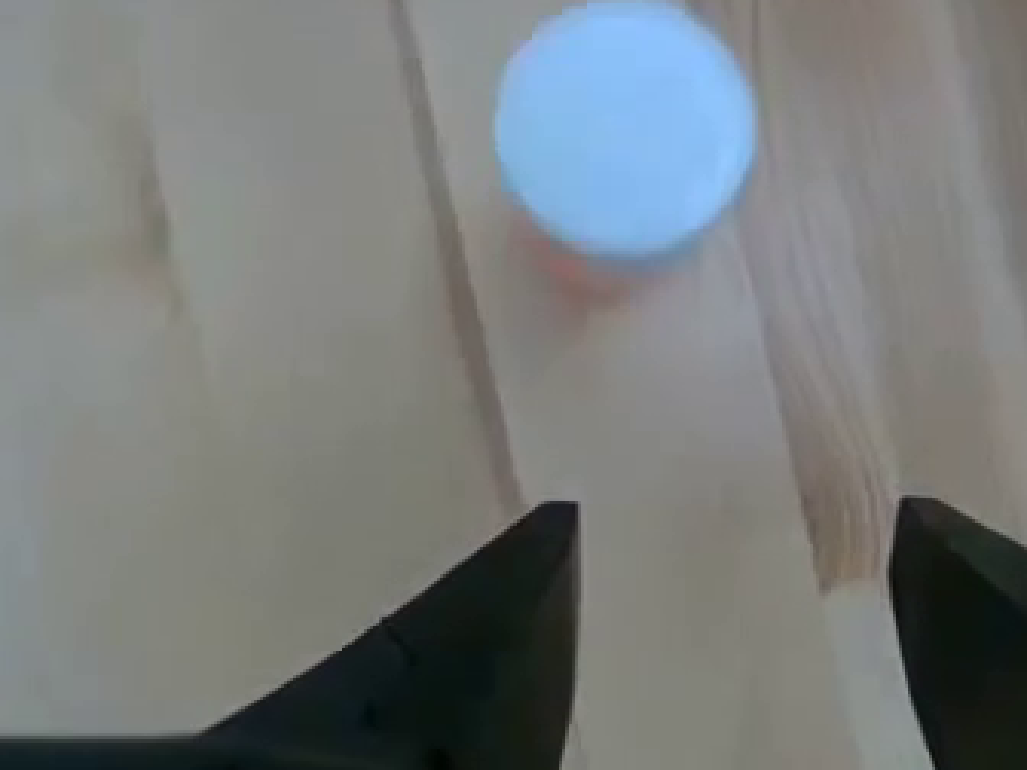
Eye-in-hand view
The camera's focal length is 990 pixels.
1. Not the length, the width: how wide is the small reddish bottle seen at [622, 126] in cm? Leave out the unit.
2.6
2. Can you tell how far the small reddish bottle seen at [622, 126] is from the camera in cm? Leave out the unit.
9.9
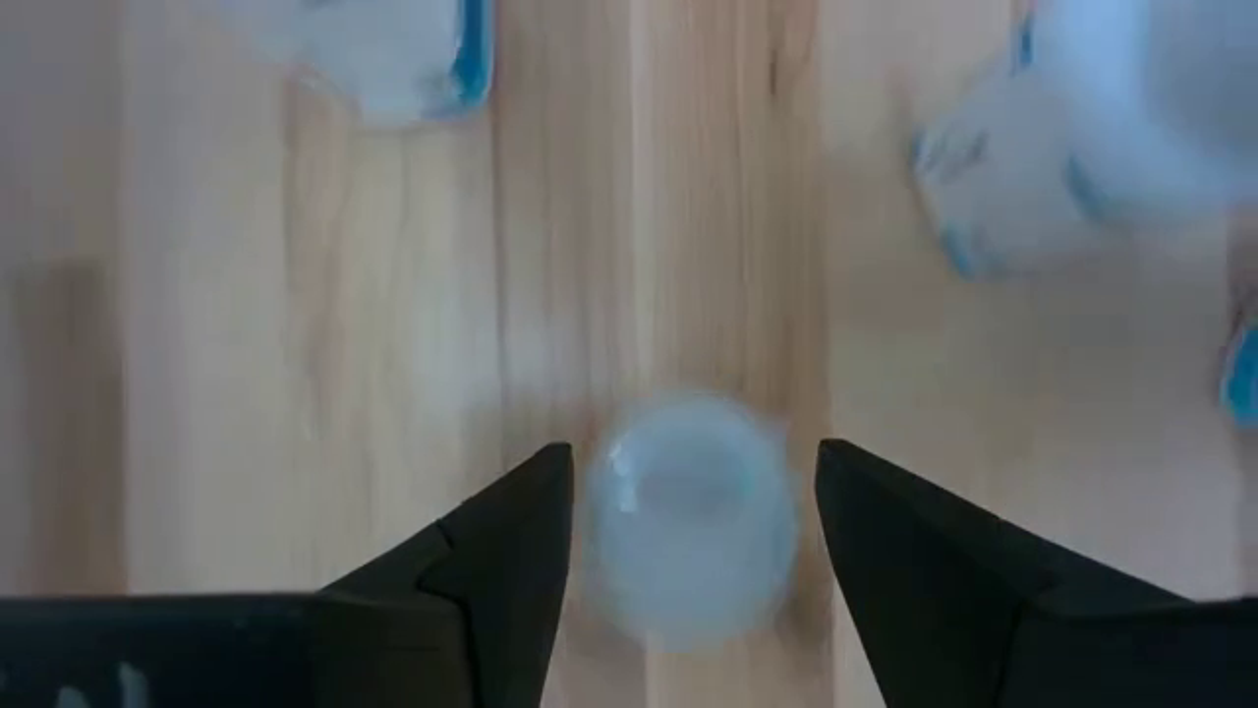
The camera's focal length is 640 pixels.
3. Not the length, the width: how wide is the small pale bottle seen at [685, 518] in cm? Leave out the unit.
4.7
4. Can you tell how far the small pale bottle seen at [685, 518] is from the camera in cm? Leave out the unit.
14.4
